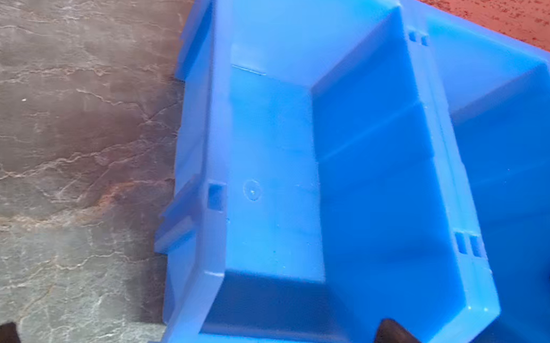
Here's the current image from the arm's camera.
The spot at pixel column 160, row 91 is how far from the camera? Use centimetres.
Roughly 28.6cm.
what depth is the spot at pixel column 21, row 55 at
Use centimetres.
Roughly 23.4cm.
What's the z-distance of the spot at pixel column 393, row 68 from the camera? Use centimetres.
Roughly 27.6cm.
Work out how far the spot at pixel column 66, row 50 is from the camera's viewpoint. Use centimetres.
Roughly 25.3cm.
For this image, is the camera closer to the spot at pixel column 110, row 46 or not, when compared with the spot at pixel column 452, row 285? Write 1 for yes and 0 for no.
0
